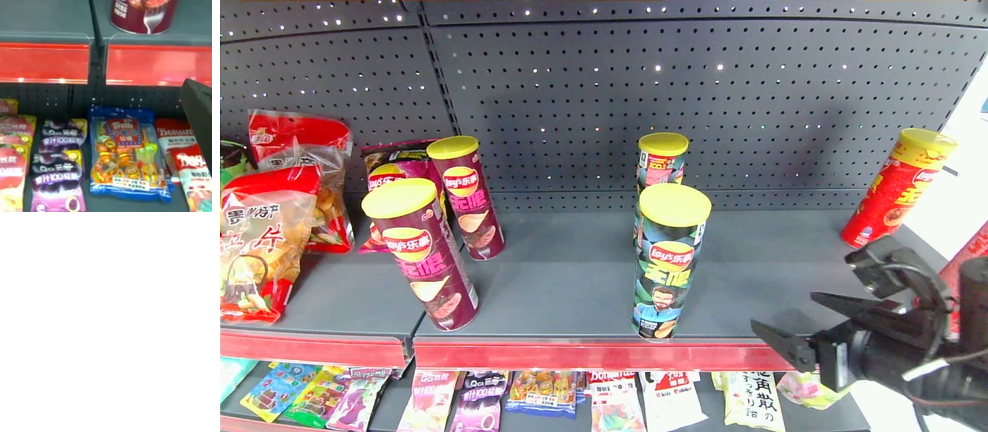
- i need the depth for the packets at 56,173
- 62.6 cm.
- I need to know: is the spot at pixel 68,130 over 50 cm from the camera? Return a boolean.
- True
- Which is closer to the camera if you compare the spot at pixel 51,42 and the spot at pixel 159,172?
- The spot at pixel 51,42.
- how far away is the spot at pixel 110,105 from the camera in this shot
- 77.0 cm.
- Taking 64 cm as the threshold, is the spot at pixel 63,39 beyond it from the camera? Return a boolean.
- False
